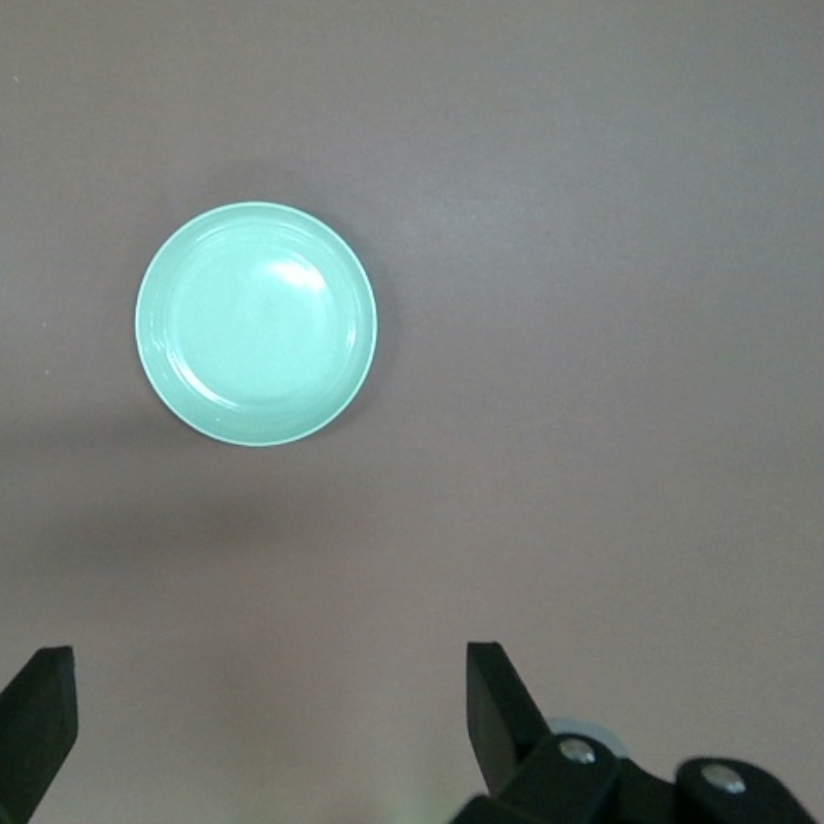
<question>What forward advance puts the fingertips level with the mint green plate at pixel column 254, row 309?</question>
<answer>41.4 centimetres</answer>
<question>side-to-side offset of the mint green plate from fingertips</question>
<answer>3.6 centimetres to the left</answer>
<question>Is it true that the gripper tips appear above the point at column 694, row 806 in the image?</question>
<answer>Yes</answer>
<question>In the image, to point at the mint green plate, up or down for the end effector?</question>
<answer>Up</answer>
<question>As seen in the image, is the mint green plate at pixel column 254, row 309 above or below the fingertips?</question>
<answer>Above</answer>
